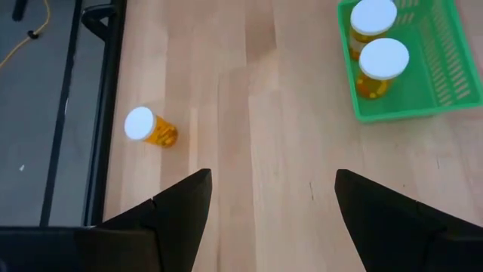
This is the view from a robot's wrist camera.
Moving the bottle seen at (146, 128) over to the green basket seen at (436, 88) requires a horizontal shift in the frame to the right.
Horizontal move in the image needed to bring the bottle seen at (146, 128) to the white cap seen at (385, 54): right.
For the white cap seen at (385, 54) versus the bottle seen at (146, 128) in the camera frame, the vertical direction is up.
